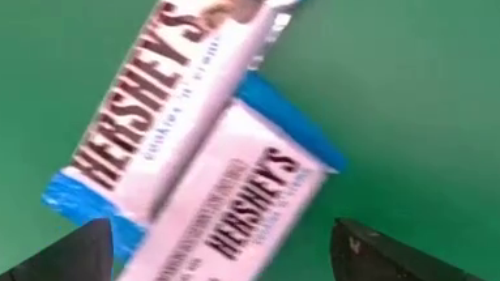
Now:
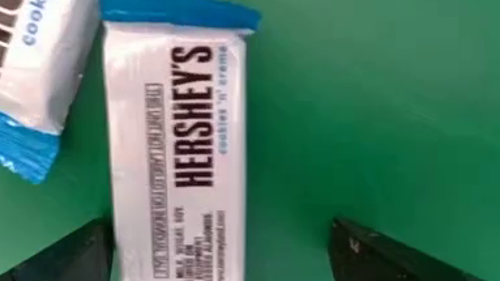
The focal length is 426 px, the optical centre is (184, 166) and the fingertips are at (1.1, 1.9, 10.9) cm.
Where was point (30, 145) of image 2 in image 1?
[127, 233]
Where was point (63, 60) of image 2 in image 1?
[170, 174]
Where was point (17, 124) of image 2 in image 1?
[122, 215]
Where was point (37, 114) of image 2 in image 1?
[140, 211]
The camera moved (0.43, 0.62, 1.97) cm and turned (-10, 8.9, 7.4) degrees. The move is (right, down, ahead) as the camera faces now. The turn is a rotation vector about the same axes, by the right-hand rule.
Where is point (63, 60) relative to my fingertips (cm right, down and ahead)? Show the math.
In image 1: (170, 174)
Lens distortion: small
Without the rotation = (170, 174) rotated by (10, -8.9, -7.4) degrees = (99, 105)
Parallax in y = 105 - 60 = 45 px
Pixels from centre = 105 - 166 = -61 px
Depth = (focal length * move down - pixels from centre * move ahead) / parallax = (426 * 0.62 - (-61) * 1.97) / 45 = (264.12 - (-120.17)) / 45 = 384.29 / 45 = 8.5 cm
Right of the camera = (x - centre x) * depth / focal length = (63 - 184) * 8.5 / 426 = -2.4 cm
Down from the camera = (y - centre y) * depth / focal length = (60 - 166) * 8.5 / 426 = -2.1 cm
Offset = (right, down, depth) - fingertips = (-2.4, -2.1, 8.5) - (1.1, 1.9, 10.9) = (-3.5, -4.0, -2.4) cm
Is that point where the fingertips would close? no
